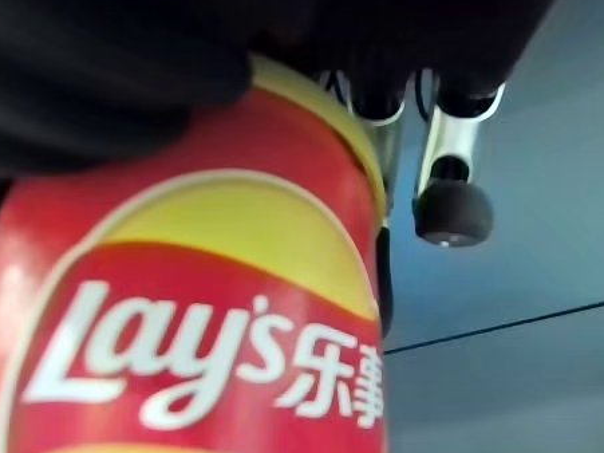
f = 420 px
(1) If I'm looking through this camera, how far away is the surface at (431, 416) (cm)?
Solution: roughly 20.2 centimeters
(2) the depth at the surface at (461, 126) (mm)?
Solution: roughly 115 millimeters
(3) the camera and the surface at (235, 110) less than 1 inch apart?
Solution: no
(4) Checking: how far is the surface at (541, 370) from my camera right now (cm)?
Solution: roughly 18.7 centimeters
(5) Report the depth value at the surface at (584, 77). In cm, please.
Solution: roughly 22.1 centimeters
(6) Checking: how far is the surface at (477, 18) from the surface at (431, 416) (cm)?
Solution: roughly 18.7 centimeters
